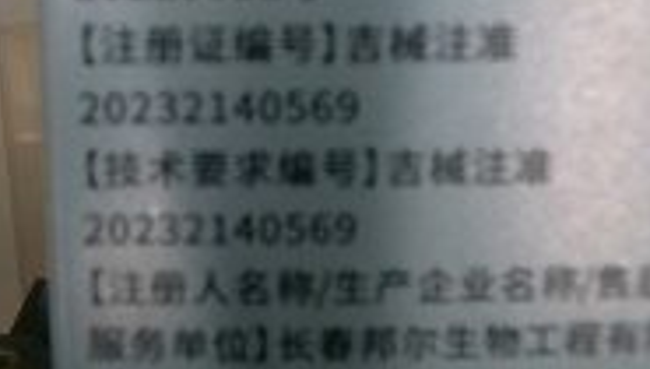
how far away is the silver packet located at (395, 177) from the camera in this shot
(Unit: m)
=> 0.056
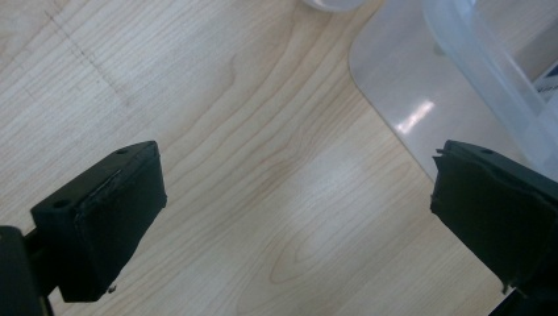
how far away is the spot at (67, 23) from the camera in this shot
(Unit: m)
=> 0.175
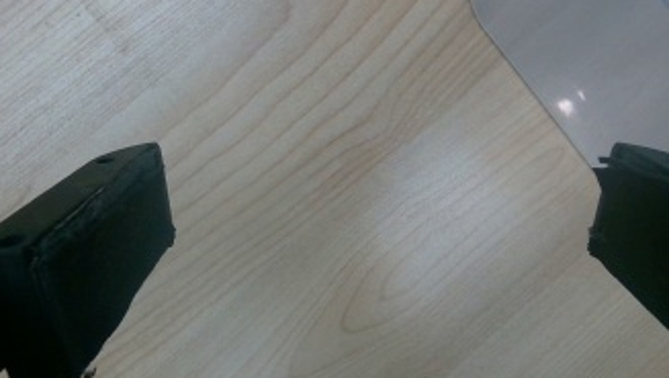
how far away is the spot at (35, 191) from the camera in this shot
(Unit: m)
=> 0.183
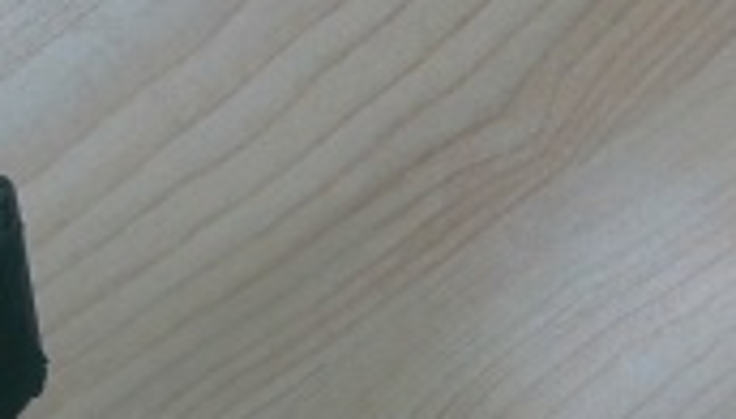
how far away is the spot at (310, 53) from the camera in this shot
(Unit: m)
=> 0.195
